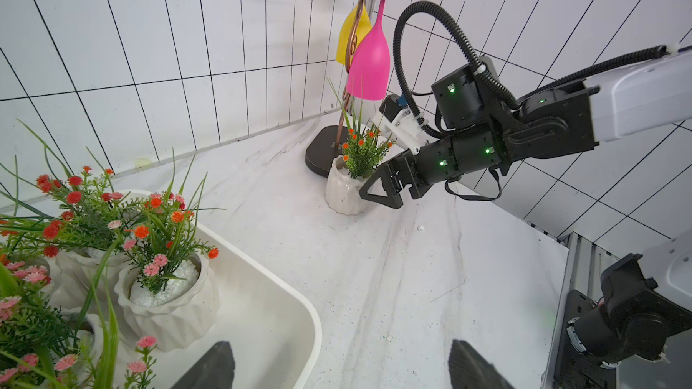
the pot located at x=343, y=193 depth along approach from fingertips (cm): 37.4
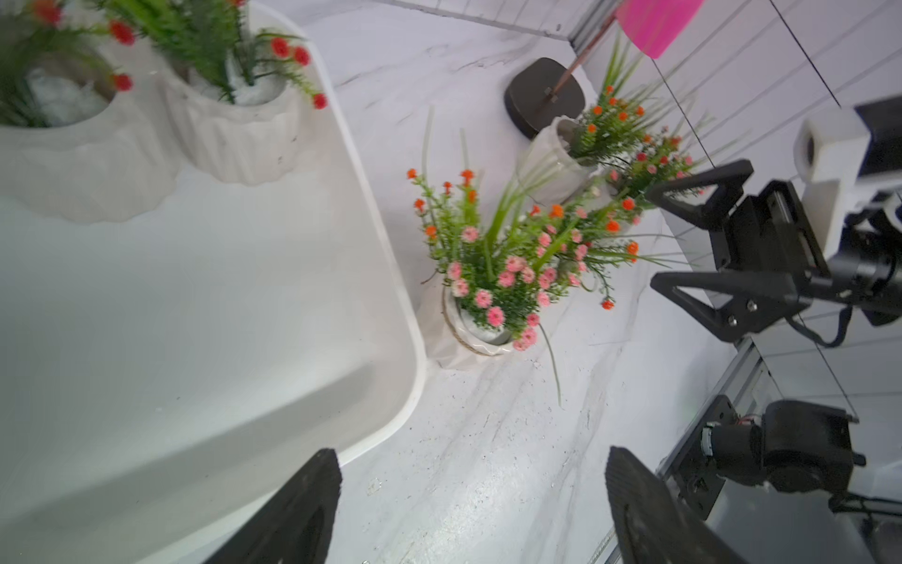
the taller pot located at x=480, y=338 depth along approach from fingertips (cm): 14.8
